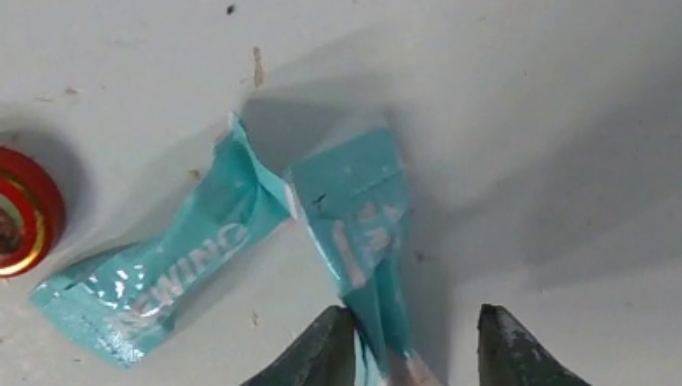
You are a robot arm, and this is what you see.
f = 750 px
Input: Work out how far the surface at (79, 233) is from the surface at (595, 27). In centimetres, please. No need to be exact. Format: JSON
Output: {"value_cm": 11}
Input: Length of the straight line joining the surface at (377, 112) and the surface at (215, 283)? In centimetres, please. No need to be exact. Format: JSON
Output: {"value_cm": 5}
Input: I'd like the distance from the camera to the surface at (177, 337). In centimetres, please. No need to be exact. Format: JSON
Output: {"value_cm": 16}
